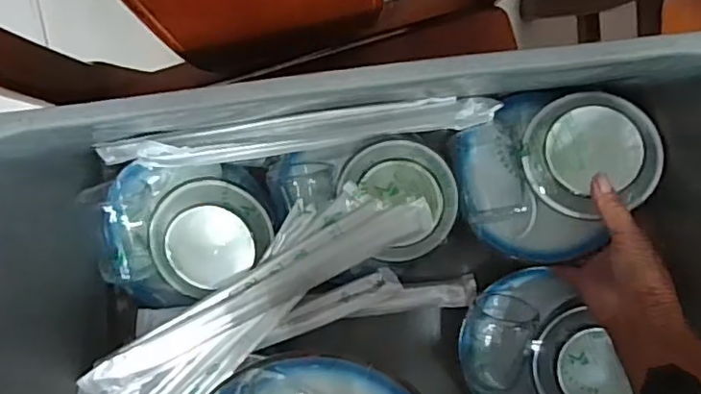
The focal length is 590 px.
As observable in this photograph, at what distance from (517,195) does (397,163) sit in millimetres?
107

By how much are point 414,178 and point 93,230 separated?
0.282m

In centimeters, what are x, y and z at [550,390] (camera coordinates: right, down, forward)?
(17.8, 17.2, 53.0)

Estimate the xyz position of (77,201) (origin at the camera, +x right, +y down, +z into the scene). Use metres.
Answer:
(-0.229, 0.004, 0.499)

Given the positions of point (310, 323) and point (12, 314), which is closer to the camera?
point (12, 314)

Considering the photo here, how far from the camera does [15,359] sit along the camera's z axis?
15.95 inches

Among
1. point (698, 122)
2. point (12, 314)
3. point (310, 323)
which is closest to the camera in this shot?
point (12, 314)

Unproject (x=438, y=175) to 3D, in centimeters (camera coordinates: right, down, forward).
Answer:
(7.3, -1.8, 49.7)

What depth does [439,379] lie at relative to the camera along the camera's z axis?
0.597m

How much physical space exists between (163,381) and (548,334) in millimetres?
334

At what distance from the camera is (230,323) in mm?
496

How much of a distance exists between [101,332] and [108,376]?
0.223ft

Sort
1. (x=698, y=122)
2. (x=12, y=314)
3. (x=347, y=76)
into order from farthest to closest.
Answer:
1. (x=698, y=122)
2. (x=12, y=314)
3. (x=347, y=76)

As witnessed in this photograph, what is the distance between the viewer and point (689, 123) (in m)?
0.458

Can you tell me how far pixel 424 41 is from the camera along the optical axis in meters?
0.564

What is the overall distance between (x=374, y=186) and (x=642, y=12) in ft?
1.136

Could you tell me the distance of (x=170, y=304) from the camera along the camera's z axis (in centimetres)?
54.3

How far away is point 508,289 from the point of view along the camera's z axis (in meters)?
0.567

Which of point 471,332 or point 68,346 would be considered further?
point 471,332

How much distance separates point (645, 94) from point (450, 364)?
30.8cm

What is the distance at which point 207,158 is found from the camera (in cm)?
51.8

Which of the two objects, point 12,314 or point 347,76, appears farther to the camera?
point 12,314

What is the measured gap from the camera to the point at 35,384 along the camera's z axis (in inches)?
16.88
